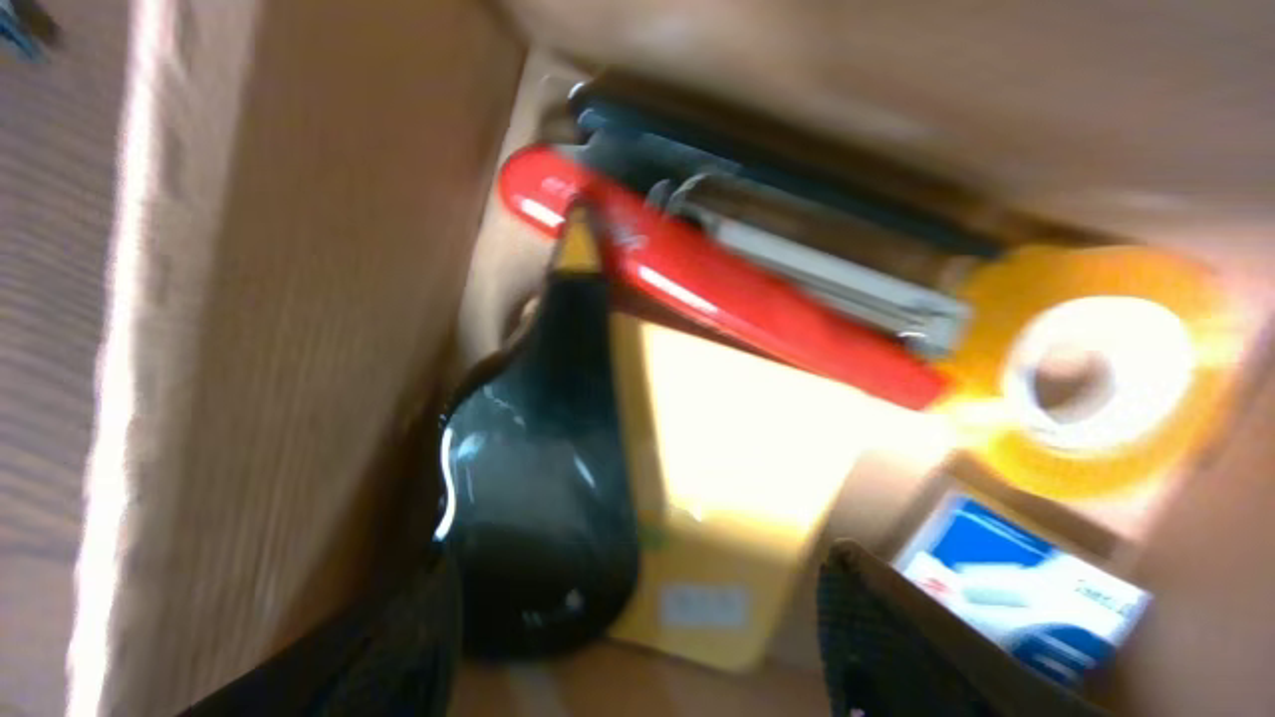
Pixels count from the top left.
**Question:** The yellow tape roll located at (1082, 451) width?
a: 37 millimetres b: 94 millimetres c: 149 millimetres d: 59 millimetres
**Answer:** d

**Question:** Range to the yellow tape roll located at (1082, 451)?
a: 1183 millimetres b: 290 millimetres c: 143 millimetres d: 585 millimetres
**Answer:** c

